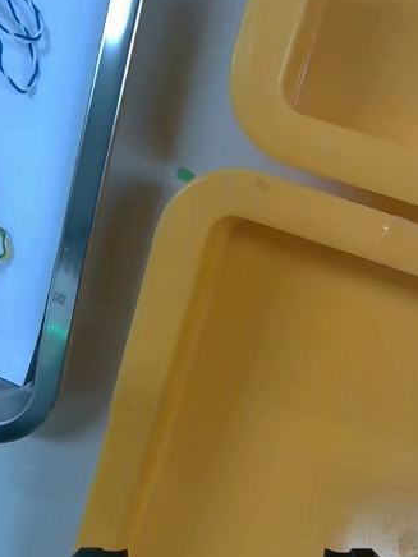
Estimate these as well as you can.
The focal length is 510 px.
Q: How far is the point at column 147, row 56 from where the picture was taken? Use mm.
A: 220
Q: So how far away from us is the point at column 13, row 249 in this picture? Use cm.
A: 23.8
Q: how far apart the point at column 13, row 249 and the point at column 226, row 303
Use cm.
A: 10.2
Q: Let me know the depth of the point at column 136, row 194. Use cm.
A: 23.2
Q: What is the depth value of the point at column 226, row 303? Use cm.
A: 23.3
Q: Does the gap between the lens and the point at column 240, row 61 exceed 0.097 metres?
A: yes
